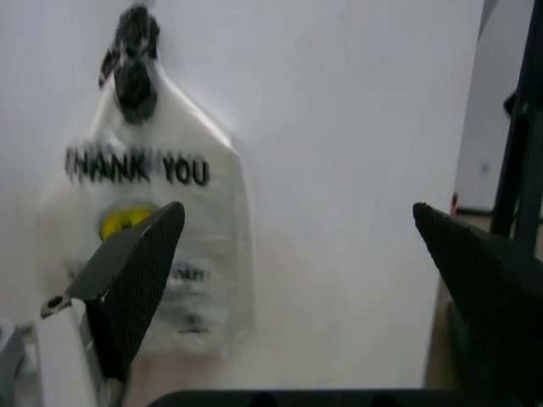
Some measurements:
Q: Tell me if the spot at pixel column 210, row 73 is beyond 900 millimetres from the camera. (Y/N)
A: N
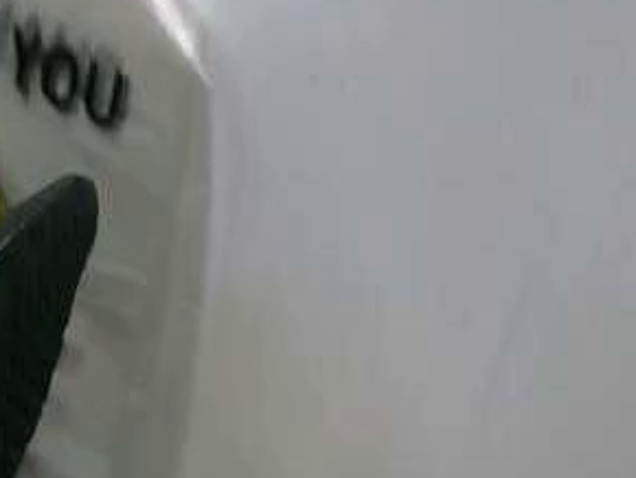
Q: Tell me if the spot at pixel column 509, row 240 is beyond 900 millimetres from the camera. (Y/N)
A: N
